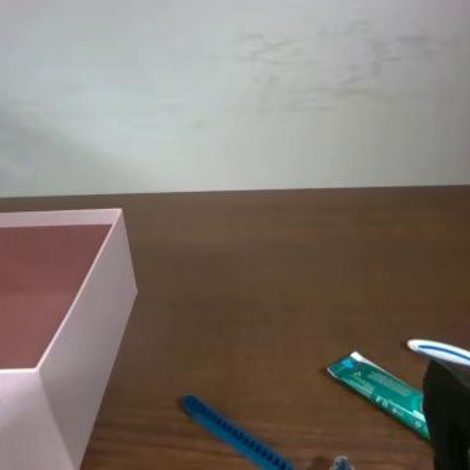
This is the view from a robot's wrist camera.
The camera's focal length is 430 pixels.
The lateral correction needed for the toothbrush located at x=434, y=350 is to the right.
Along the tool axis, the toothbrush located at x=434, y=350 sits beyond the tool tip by 18.3 cm.
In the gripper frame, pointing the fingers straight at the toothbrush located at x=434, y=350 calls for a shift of 17.8 cm right and 14.2 cm down.
